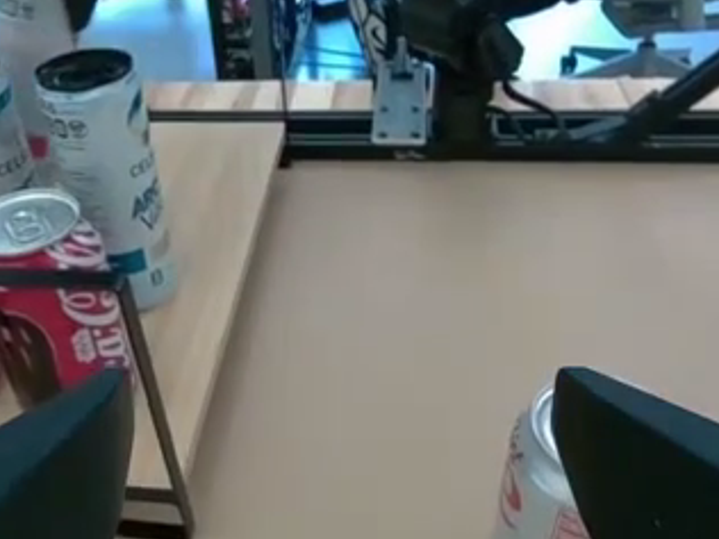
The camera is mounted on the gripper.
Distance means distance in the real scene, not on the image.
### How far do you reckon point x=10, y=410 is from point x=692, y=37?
About 2.741 m.

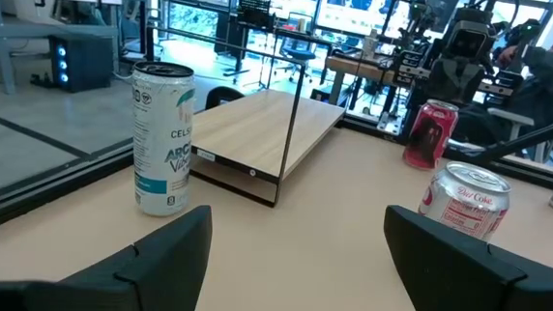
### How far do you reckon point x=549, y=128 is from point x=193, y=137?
About 0.677 m.

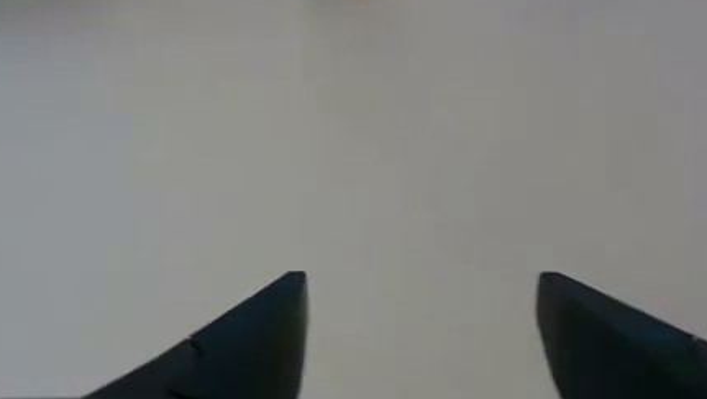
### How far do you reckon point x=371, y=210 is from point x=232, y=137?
About 0.113 m.

